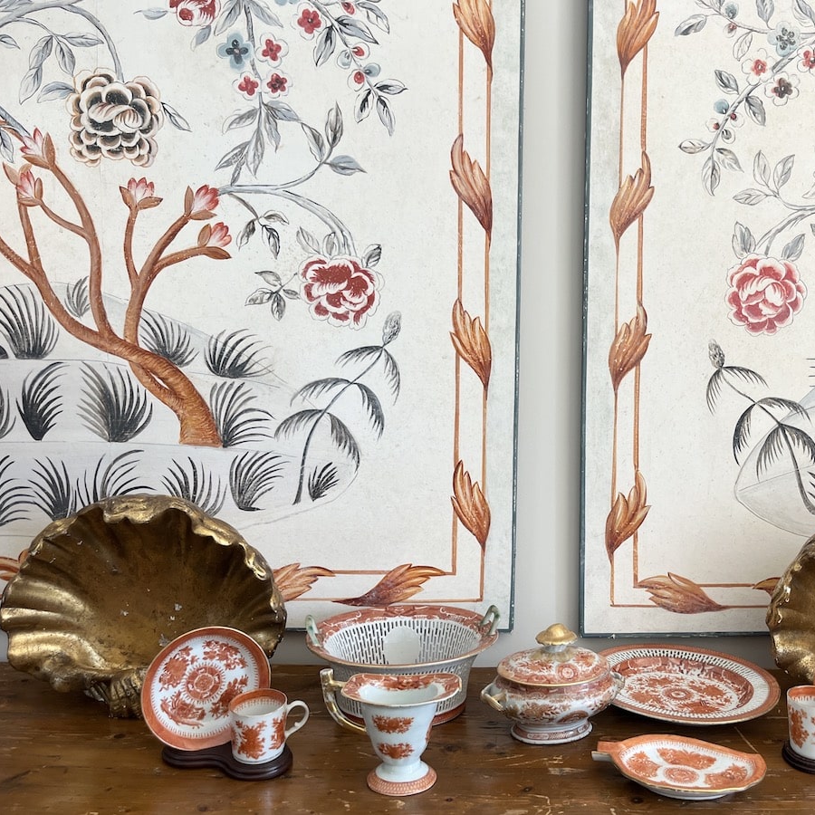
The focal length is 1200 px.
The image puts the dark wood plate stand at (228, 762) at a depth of 125cm.
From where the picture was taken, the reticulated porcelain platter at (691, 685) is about 143cm away.
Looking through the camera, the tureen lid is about 132cm away.
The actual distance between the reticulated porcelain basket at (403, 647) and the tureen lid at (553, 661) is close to 22cm.
